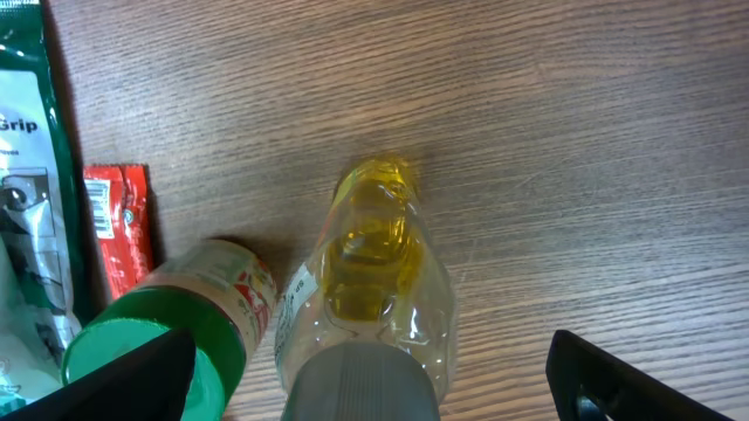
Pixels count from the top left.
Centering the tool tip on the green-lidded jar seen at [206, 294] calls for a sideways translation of 7.2 cm left.
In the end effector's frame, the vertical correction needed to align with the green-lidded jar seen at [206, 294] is 3.1 cm down.
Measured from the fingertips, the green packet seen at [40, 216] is 21.1 cm away.
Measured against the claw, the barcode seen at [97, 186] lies left.
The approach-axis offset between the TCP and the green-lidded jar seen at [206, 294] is 6.2 cm.
